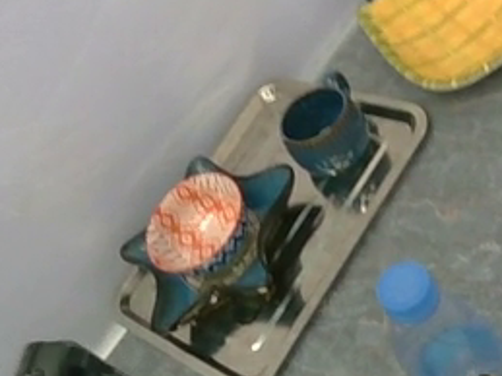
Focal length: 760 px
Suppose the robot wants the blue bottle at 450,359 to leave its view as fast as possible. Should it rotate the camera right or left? left
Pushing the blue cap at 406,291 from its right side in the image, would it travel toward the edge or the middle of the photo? the middle
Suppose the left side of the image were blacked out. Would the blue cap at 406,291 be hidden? no
